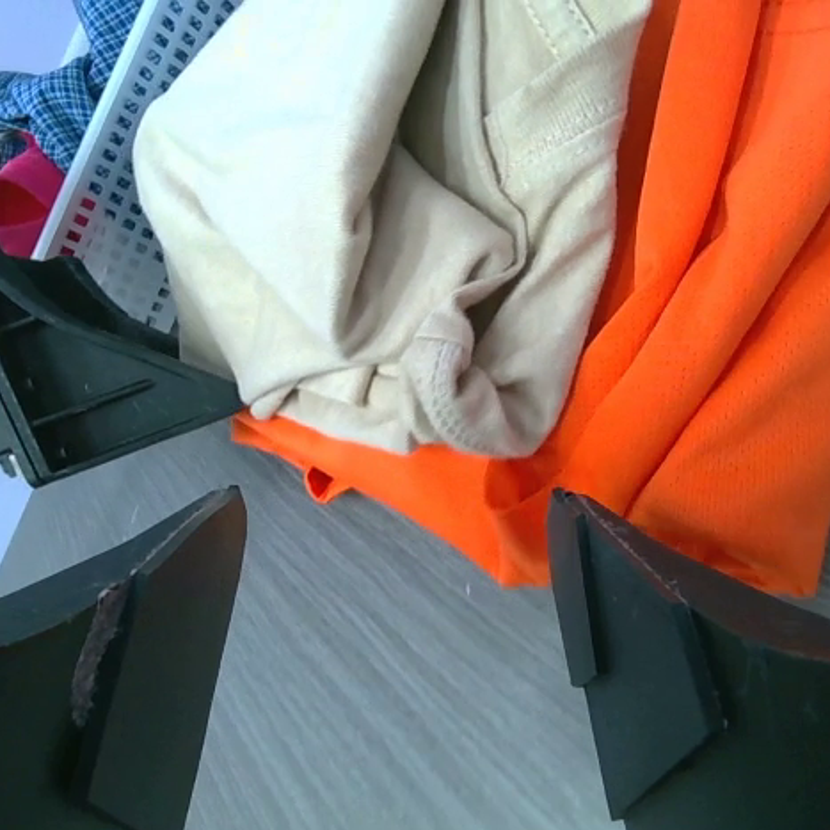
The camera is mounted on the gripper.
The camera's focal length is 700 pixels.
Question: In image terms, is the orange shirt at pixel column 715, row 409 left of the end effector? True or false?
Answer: False

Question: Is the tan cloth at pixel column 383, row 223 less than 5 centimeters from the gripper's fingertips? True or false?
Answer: False

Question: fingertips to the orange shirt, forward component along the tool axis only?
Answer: About 1.6 centimeters.

